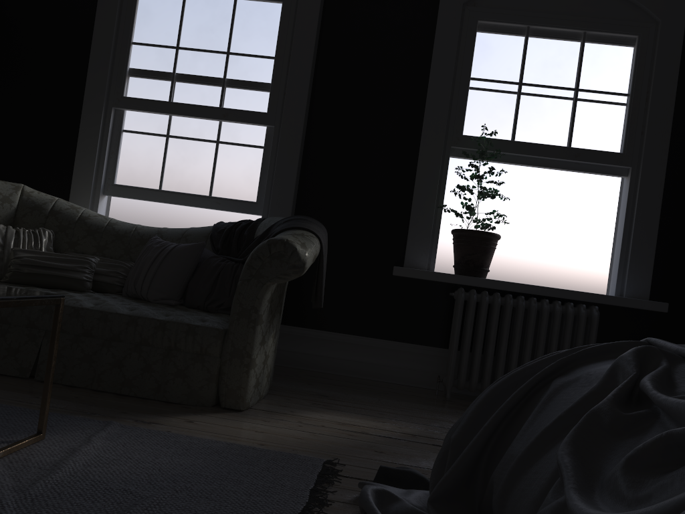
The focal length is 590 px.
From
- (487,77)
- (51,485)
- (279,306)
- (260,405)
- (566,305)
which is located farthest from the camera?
(487,77)

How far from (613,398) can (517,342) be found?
2956 mm

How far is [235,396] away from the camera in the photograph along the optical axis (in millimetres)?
3129

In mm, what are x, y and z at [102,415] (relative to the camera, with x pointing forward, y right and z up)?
(2721, -1100, -675)

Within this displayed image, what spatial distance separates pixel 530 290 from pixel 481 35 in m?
2.03

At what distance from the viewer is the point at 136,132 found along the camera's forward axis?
4926mm

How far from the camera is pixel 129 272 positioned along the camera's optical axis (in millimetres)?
3963

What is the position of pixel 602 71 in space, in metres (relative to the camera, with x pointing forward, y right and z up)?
(4.55, 2.00, 1.52)

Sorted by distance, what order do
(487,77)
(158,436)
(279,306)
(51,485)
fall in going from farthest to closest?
(487,77) > (279,306) > (158,436) > (51,485)

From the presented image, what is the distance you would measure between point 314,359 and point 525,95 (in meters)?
2.64

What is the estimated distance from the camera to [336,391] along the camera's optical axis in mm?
4031

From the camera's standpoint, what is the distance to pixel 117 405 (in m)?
2.94

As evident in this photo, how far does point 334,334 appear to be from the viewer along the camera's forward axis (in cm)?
477

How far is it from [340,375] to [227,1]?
3.17m

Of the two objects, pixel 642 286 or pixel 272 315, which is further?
pixel 642 286

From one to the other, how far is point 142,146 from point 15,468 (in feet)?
11.3

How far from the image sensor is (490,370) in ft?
14.0

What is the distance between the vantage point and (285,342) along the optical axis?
15.7 feet

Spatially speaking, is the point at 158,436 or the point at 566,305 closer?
the point at 158,436

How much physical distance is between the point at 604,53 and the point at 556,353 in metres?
3.27

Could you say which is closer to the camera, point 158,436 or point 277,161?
point 158,436

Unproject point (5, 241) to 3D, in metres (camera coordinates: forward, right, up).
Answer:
(3.92, -2.23, 0.18)

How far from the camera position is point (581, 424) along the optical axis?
54.0 inches
